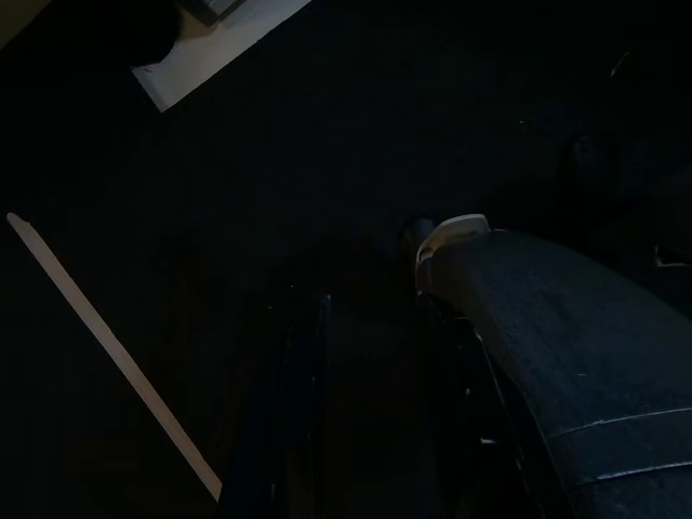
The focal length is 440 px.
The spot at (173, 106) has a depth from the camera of 63.7 cm.
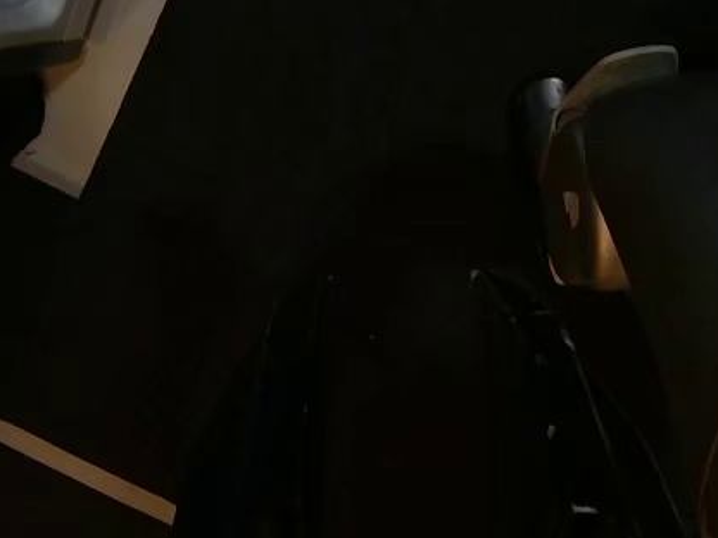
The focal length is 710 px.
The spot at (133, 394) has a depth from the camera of 74.5 cm.
